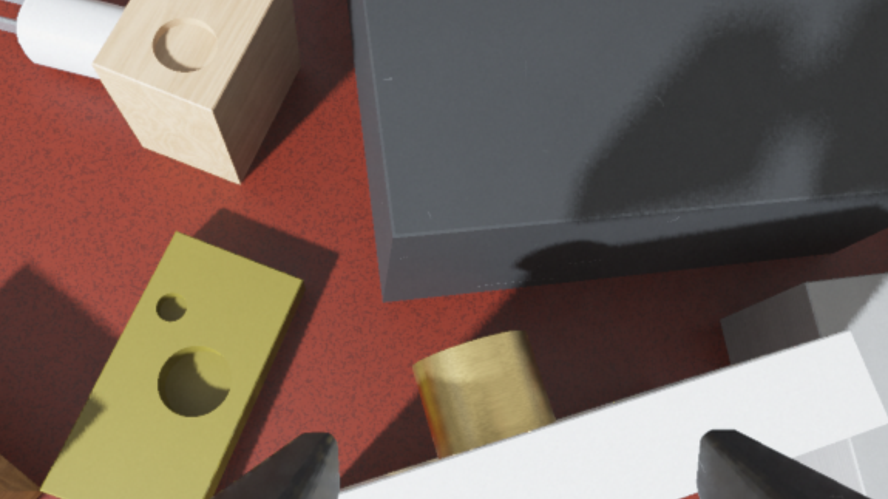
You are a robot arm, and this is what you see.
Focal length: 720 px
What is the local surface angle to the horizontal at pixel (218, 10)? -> Approximately 0°.
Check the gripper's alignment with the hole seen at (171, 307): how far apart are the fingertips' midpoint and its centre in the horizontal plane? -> Approximately 4.4 in.
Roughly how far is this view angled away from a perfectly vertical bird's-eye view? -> Approximately 19°.
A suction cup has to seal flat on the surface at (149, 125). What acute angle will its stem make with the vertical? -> Approximately 90°.
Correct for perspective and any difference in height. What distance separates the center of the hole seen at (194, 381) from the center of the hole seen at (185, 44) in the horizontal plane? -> Approximately 4.1 in.
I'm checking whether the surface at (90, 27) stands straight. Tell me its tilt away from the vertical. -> Approximately 84°.
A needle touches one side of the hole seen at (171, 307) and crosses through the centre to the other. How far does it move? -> Approximately 0.4 in.
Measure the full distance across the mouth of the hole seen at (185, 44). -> Approximately 0.8 in.
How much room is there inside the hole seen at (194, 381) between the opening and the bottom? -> Approximately 0.4 in.
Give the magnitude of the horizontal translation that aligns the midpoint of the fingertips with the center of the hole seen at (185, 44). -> Approximately 6.4 in.
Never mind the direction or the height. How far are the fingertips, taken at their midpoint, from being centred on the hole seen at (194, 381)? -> Approximately 3.5 in.
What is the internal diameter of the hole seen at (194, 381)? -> Approximately 1.0 in.
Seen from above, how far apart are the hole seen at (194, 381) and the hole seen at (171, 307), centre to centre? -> Approximately 1.1 in.
